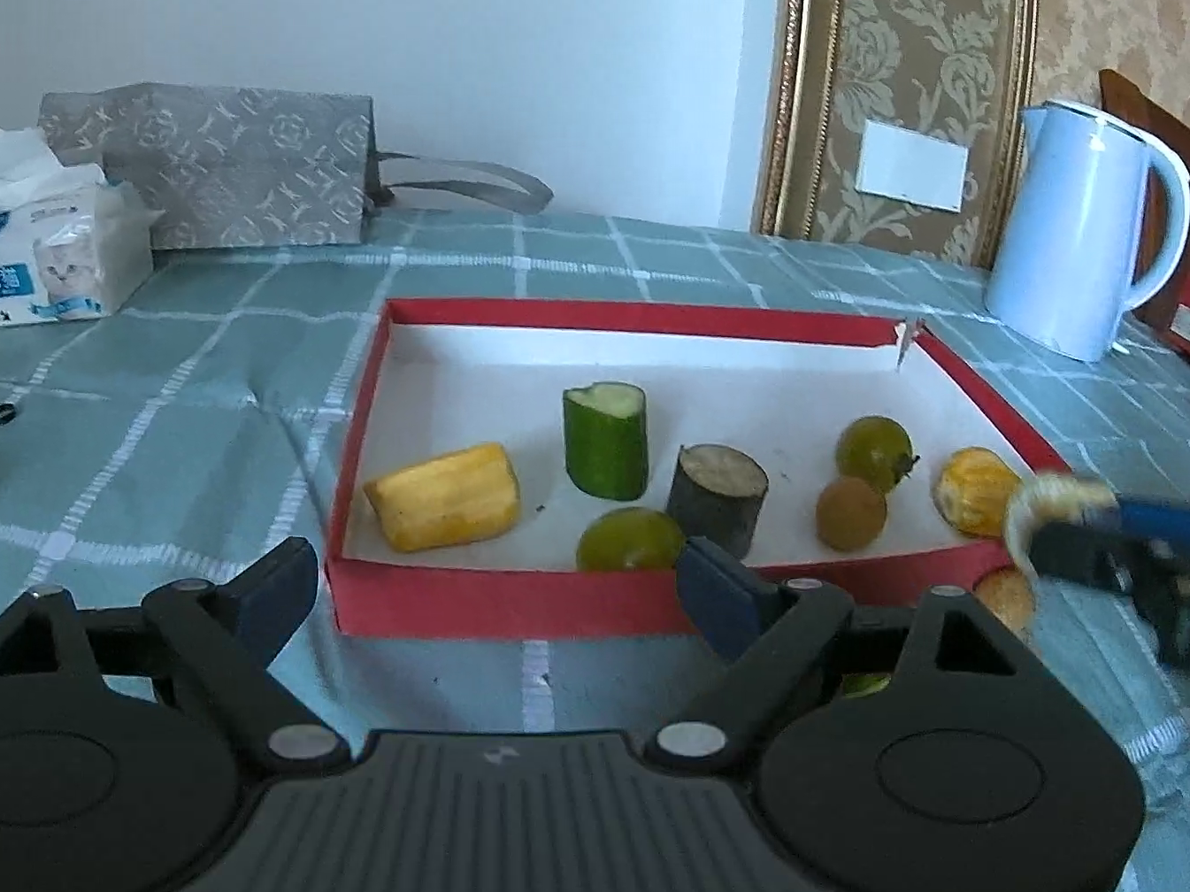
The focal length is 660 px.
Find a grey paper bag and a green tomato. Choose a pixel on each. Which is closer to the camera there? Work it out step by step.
Grey paper bag: at (237, 165), depth ≈ 46.3 cm
Green tomato: at (635, 535), depth ≈ 19.1 cm
Compare the depths: 19.1 < 46.3
Answer: green tomato
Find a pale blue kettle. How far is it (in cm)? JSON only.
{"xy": [1063, 284], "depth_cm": 43.5}
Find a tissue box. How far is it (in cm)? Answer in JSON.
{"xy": [70, 256], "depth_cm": 34.6}
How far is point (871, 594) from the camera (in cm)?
18.6
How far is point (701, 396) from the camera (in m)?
0.326
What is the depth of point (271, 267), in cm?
46.3
